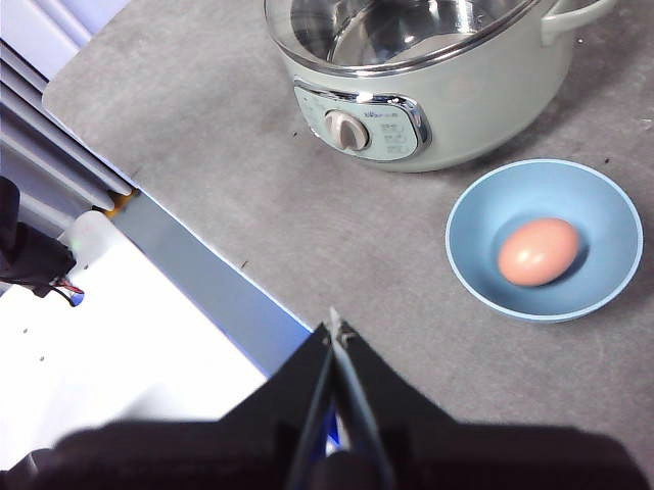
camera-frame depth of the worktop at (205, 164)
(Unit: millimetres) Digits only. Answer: 533
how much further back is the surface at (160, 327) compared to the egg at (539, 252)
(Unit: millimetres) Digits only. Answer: 133
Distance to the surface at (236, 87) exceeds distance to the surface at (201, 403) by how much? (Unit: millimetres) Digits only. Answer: 172
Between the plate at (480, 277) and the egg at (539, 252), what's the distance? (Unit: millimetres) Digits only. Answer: 43
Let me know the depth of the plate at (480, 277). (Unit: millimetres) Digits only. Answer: 341
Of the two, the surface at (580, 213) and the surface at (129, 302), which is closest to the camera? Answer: surface at (580, 213)
